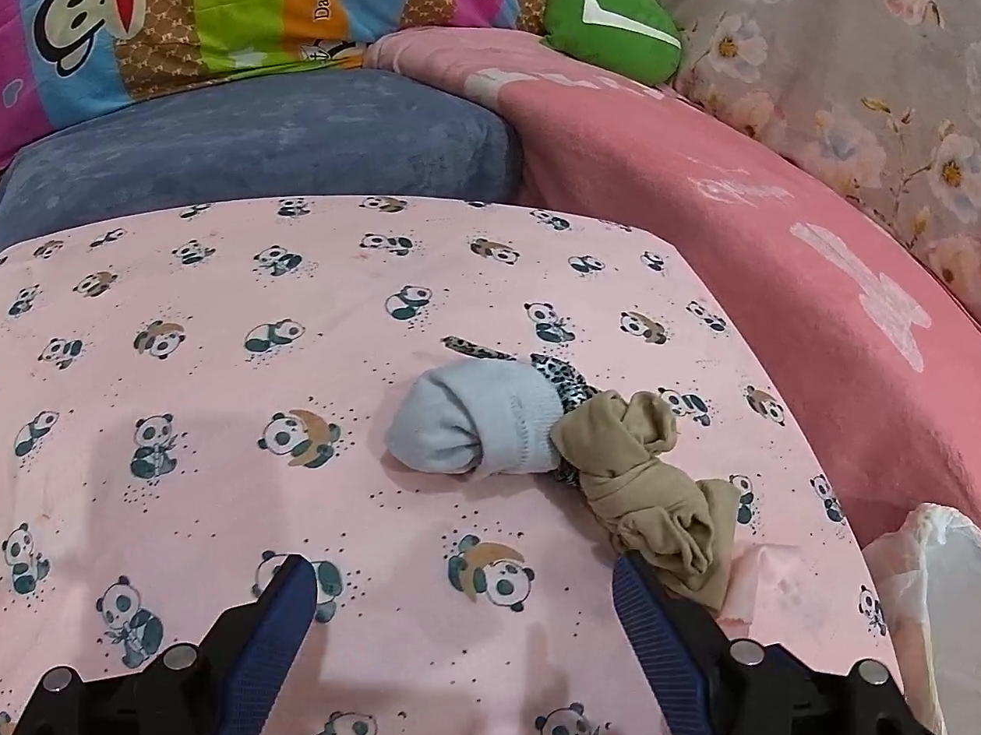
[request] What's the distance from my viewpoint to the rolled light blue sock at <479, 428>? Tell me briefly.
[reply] That's 17.3 centimeters.
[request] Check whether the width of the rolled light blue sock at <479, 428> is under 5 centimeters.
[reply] No.
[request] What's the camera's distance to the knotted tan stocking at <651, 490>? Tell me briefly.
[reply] Roughly 17.0 centimeters.
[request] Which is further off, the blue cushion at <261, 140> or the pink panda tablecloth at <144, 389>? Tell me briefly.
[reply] I'd go with the blue cushion.
